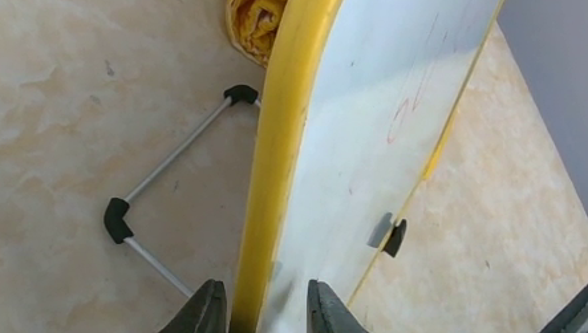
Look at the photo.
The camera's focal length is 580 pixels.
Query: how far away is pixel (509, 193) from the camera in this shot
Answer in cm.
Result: Depth: 63.2 cm.
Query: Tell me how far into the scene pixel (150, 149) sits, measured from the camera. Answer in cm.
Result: Somewhere near 34.7 cm.
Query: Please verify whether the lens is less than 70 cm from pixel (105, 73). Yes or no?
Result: Yes
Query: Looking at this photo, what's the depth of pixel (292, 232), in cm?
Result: Maybe 12.5 cm.
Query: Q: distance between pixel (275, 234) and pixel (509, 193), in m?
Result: 0.576 m or so.
